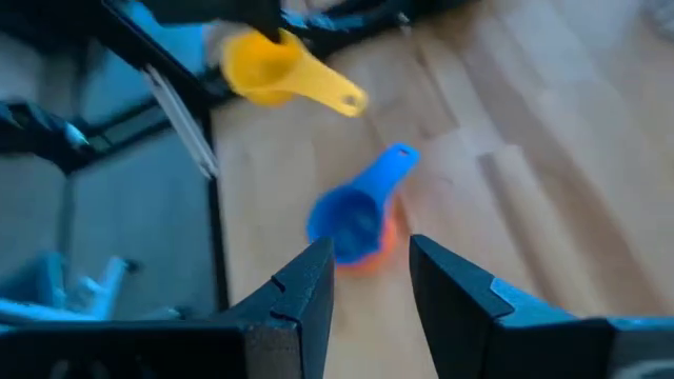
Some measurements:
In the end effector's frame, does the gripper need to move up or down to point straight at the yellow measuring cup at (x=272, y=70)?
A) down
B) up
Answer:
B
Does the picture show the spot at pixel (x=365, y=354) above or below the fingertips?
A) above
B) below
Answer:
B
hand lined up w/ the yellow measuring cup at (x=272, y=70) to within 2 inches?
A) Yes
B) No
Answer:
B
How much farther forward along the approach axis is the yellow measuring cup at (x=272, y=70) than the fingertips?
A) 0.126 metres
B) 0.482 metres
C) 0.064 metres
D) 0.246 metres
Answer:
D
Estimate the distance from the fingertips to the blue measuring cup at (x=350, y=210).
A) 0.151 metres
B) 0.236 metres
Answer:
B
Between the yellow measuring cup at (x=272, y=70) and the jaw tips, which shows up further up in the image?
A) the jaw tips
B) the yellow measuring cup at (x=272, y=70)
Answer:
B
